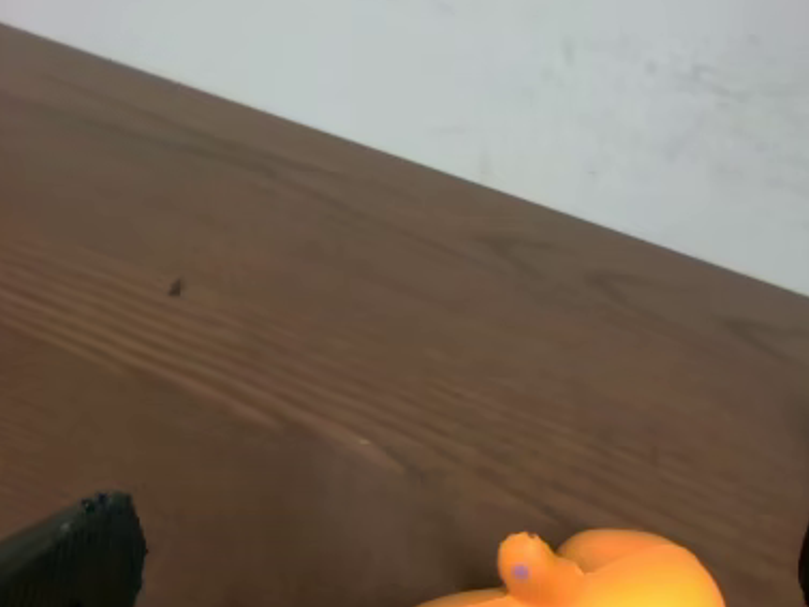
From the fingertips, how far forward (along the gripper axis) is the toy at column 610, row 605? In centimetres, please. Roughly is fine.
8
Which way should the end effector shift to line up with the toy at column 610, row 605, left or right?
right
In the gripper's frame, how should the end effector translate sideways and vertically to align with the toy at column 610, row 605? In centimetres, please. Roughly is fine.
right by 5 / down by 11
